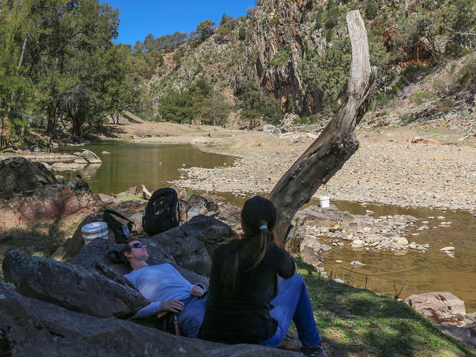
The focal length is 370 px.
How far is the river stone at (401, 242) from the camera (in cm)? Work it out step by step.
Opposite edges: (392, 240), (408, 242)
Actual size ≈ 35.0 cm
Apparent size = √((408 − 392)² + (242 − 240)²) = 16 px
Distance = focal length × actual size ÷ apparent size = 370 × 35.0 ÷ 16 = 809.4 cm
